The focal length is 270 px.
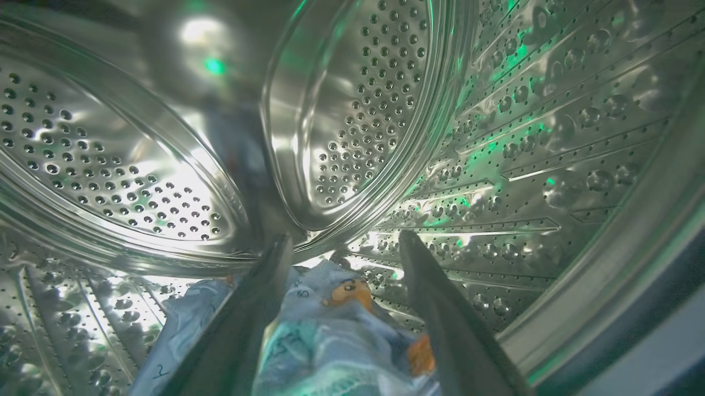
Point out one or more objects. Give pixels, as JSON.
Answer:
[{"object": "clothes", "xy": [325, 330]}, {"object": "drum", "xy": [550, 138]}]

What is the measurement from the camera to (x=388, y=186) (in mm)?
285

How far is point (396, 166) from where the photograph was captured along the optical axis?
0.281 m

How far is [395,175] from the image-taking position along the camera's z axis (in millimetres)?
282
